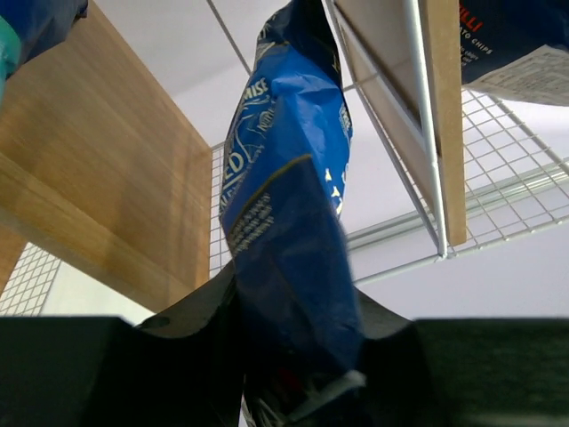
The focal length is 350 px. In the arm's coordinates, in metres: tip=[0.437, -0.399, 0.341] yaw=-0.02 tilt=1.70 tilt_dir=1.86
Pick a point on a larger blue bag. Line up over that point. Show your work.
Larger blue bag: at (287, 144)
Going straight down, the gripper lands at: (134, 312)
Offset right in the image: about -0.058 m (as if seen from straight overhead; perspective puts the point's pixel right of the landing spot)
Offset up in the image: about -0.037 m (as if seen from straight overhead; perspective puts the point's pixel above the landing spot)
Image right, in the arm's axes = (cos(yaw), sin(yaw)) = (cos(-0.02), sin(-0.02)) = (1.000, -0.020)
Image up, in the arm's axes = (-sin(yaw), cos(yaw)) = (0.020, 1.000)
Move = offset right * image right + offset up * image up = -0.058 * (1.000, -0.020) + (-0.037) * (0.020, 1.000) = (-0.059, -0.036) m
Target = tip + move = (0.437, -0.399) + (-0.059, -0.036) = (0.378, -0.435) m
Distance to move = sqrt((-0.059)^2 + (-0.036)^2) = 0.069 m
Lined up to begin with (within 0.02 m)? 0.069 >= 0.02, so no
